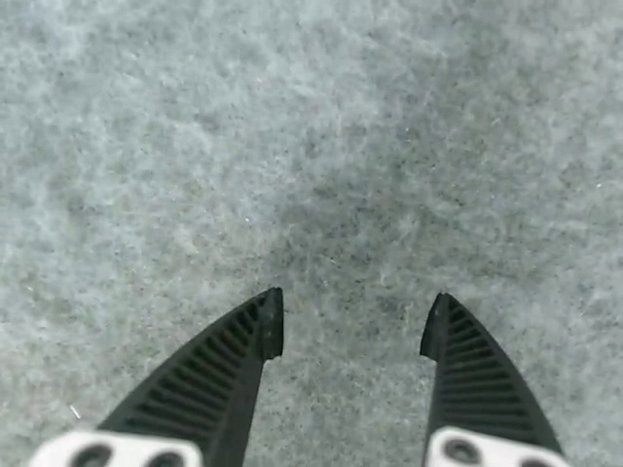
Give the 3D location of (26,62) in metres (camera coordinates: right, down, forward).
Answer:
(-0.080, -0.048, 0.127)

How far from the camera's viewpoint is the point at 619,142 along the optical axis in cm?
13.6

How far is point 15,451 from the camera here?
0.459 ft

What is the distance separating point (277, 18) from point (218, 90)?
2.7 centimetres

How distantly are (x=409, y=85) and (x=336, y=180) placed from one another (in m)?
0.035

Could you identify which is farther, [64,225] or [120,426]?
[64,225]

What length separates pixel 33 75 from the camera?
0.418 feet

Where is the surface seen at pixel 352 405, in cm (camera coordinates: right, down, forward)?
(1.5, 5.6, 14.2)

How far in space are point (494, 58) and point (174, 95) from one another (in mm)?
95

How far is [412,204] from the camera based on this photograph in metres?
0.136

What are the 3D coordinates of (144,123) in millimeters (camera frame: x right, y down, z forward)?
(-48, -31, 130)

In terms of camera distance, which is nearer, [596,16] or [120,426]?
[120,426]

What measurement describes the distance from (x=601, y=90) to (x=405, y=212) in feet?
0.227

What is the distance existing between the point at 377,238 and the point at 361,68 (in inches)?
2.01

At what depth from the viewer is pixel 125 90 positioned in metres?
0.129

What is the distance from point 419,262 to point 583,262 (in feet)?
0.171

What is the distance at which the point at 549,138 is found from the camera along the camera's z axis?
135 mm

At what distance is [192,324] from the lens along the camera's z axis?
13.7 cm

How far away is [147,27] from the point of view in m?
0.127

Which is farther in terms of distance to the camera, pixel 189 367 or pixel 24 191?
pixel 24 191

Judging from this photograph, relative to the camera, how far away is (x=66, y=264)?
0.134 metres
